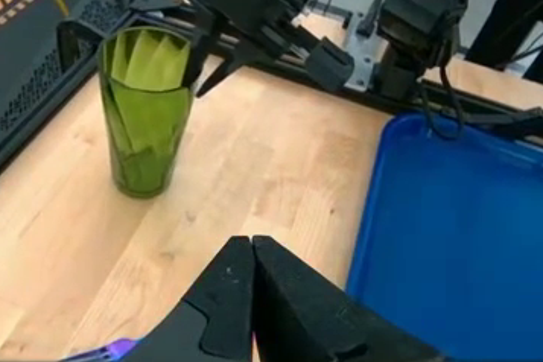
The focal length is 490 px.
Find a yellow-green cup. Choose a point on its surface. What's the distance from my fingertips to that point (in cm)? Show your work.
Where the fingertips would meet: pixel (251, 257), depth ~ 11.0 cm
Yellow-green cup: pixel (143, 55), depth ~ 43.7 cm
Ahead = object depth - fingertip depth = 43.7 - 11.0 = 32.7 cm
Right of the fingertips ~ -6.6 cm
Down from the fingertips ~ -12.2 cm
Total distance = sqrt(ahead**2 + right**2 + down**2) = sqrt(32.7**2 + (-6.6)**2 + (-12.2)**2) = 35.5 cm
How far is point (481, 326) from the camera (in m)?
0.454
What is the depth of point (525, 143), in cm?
59.8
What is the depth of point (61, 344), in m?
0.407
